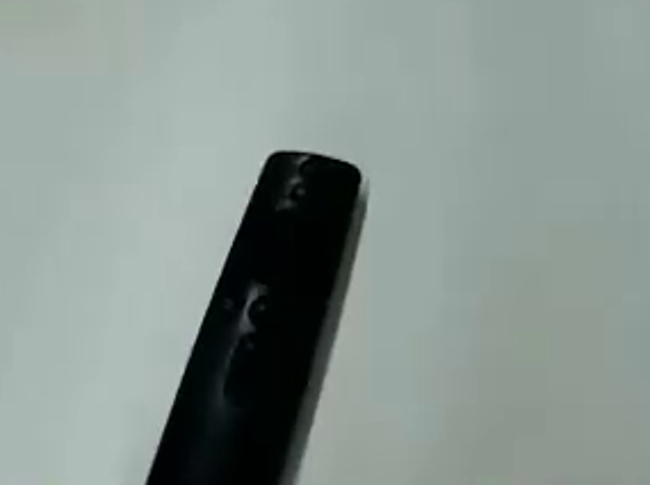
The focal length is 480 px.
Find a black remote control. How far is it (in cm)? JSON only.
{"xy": [220, 461], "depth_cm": 13.1}
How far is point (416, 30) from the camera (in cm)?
24.1
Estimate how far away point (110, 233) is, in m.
0.185
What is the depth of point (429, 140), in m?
0.201
